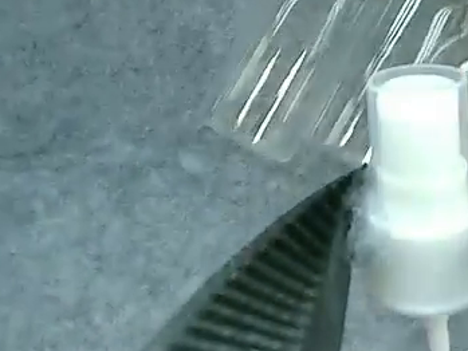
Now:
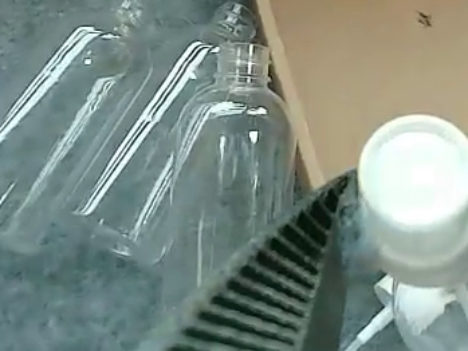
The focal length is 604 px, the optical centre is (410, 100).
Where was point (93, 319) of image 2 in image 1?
hidden
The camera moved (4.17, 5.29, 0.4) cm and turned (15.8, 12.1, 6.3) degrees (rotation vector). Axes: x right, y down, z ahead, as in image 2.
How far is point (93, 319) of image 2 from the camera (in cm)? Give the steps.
Same point in image 1: hidden, so can't triangulate
Depth ≈ 21.3 cm
